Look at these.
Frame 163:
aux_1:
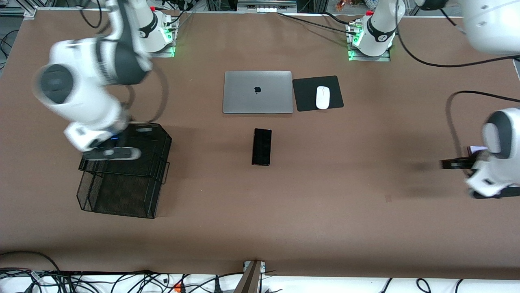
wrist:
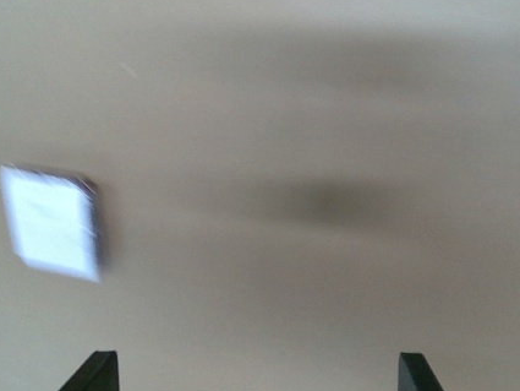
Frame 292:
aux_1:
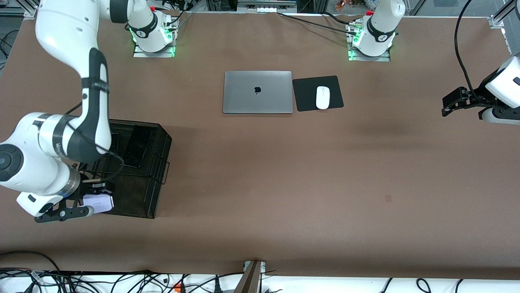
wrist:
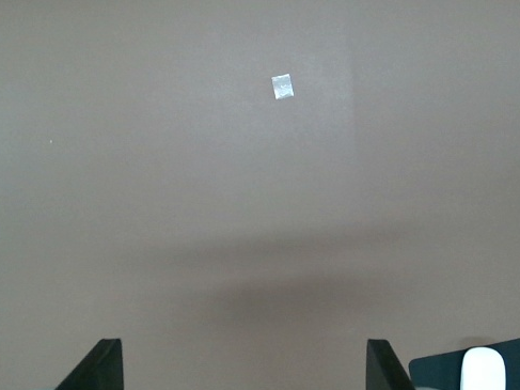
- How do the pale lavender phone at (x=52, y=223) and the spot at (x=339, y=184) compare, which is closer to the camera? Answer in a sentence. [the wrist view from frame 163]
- Looking at the pale lavender phone at (x=52, y=223) and the spot at (x=339, y=184), what sits nearer the lens is the spot at (x=339, y=184).
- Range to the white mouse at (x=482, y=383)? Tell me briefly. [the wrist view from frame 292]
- The depth of the white mouse at (x=482, y=383) is 54.9 centimetres.
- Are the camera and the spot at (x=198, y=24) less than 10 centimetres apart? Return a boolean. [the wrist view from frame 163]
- False
